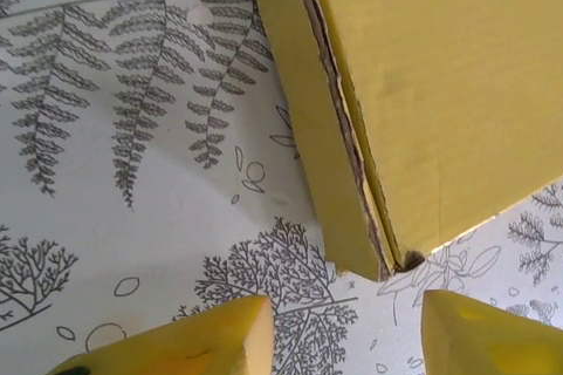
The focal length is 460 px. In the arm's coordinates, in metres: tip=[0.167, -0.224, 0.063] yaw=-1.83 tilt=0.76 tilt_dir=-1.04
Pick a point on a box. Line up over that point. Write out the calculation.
Box: at (478, 27)
Spot straight below the gripper: (256, 274)
Gap right in the picture ≈ 0.056 m
Gap up in the picture ≈ 0.073 m
Picture right, in the arm's axes = (cos(yaw), sin(yaw)) = (cos(-1.83), sin(-1.83)) = (-0.256, -0.967)
Picture up, in the arm's axes = (-sin(yaw), cos(yaw)) = (0.967, -0.256)
Move = gap right · picture right + gap up · picture up = 0.056 · (-0.256, -0.967) + 0.073 · (0.967, -0.256) = (0.056, -0.073) m
Goal = tip + move = (0.167, -0.224) + (0.056, -0.073) = (0.223, -0.297) m
Length of the move = √(0.056² + (-0.073)²) = 0.092 m
Lined up before the move (within 0.02 m)? 0.092 ≥ 0.02, so no
